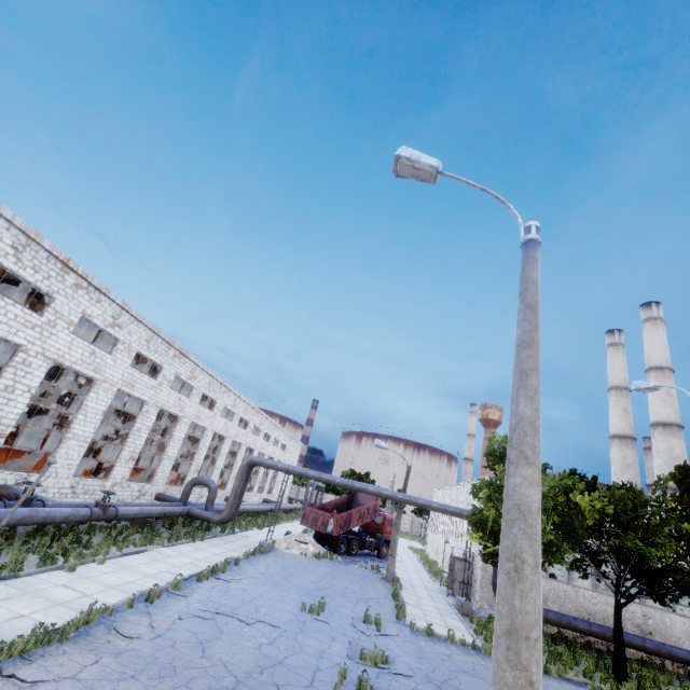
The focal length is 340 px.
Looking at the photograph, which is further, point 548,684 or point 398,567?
point 398,567

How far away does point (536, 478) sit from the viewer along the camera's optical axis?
3877 millimetres

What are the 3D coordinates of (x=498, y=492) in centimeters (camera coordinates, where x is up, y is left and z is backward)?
(-758, -791, -1777)

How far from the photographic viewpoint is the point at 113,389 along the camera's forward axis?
2048 cm

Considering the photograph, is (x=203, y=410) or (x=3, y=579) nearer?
(x=3, y=579)

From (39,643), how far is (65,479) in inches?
556

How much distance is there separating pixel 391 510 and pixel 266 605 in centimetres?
2400

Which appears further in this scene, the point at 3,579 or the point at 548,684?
the point at 548,684

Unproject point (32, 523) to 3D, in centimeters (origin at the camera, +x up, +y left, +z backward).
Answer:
(-647, 1132, -1251)

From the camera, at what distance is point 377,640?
40.9 ft

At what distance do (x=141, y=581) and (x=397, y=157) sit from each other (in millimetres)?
15486

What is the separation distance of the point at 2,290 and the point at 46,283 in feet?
39.9

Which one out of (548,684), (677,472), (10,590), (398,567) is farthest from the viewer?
(398,567)

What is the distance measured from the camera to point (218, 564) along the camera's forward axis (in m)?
16.2

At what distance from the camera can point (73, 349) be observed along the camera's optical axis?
57.7 feet

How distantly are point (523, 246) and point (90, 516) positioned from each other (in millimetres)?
18956

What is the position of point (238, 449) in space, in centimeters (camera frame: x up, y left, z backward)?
(-1188, 1213, -3941)

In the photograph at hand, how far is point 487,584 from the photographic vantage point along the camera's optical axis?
844 inches

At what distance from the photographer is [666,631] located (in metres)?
19.8

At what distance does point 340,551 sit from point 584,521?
18025 millimetres

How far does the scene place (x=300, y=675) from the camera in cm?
889

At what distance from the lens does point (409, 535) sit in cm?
6631

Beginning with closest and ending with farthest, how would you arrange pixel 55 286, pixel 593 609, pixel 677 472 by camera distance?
pixel 55 286, pixel 677 472, pixel 593 609
